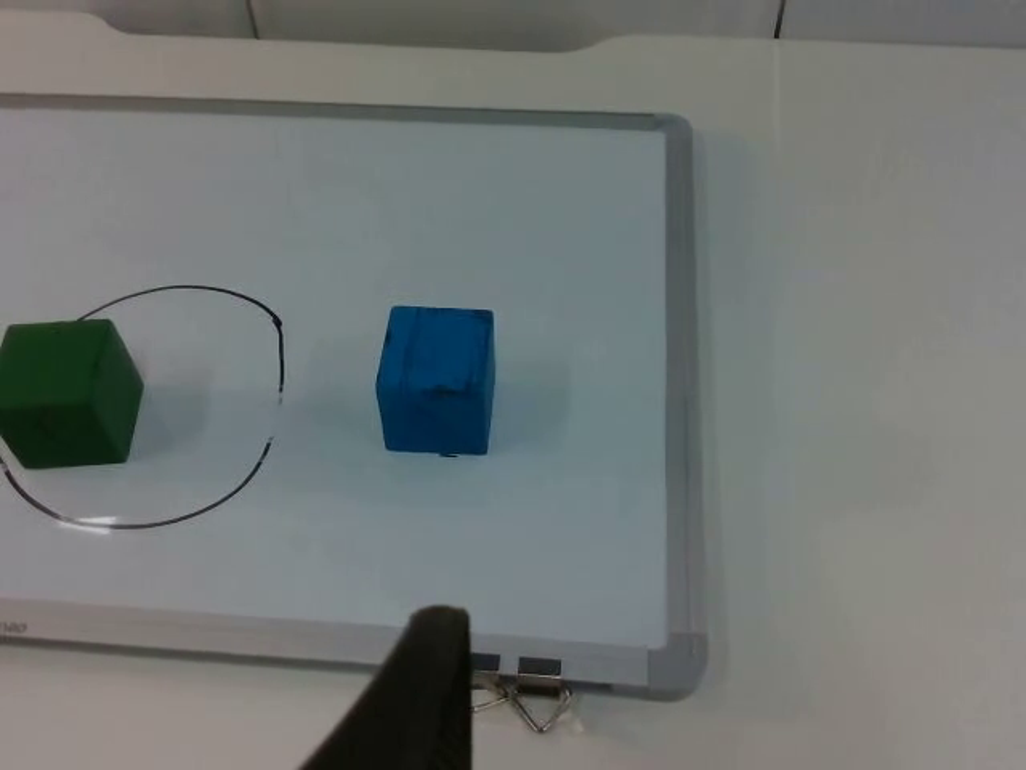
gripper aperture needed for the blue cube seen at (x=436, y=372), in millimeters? 52 mm
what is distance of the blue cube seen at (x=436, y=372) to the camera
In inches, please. 17 in
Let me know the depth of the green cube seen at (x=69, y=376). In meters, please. 0.44 m
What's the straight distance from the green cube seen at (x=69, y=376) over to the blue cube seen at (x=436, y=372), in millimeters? 163 mm
